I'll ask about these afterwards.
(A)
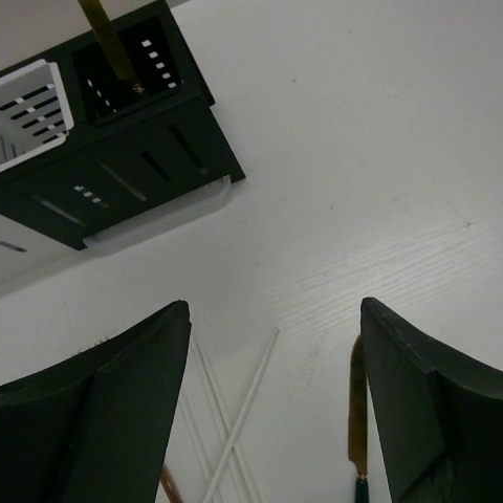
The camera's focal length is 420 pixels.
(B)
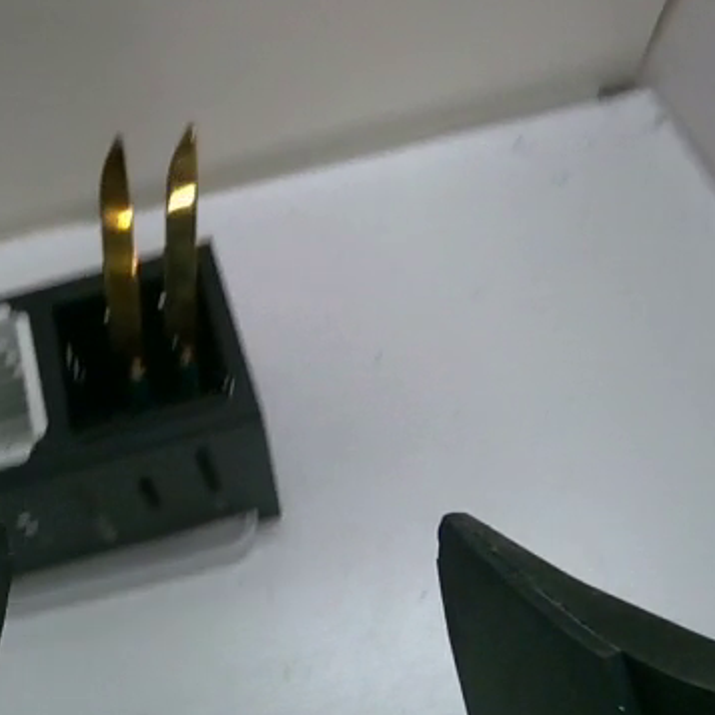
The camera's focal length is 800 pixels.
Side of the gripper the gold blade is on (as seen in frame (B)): left
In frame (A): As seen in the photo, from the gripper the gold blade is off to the right.
